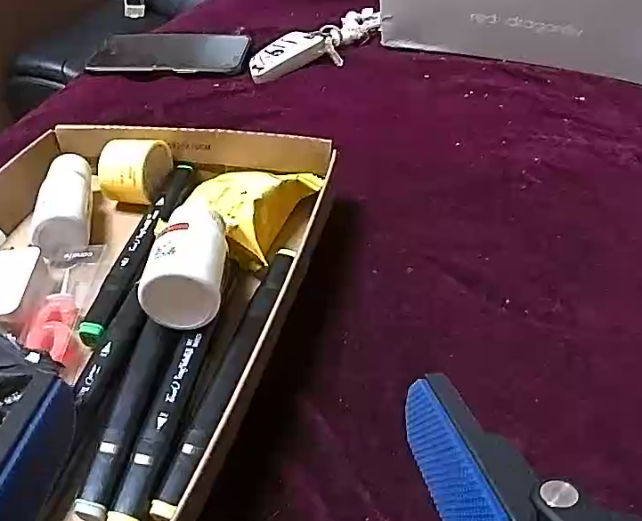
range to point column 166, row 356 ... 9 inches
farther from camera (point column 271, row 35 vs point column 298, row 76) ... point column 271, row 35
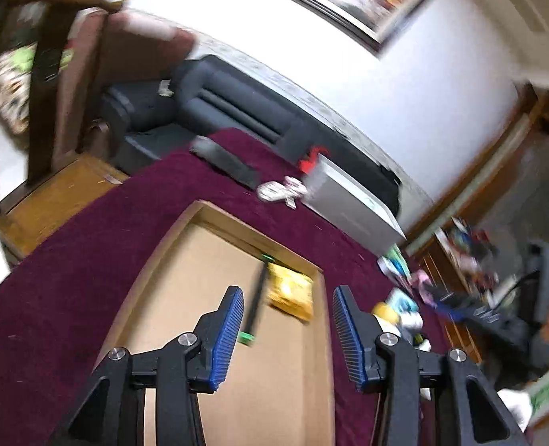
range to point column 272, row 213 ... 18 inches
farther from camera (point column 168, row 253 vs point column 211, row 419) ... point column 168, row 253
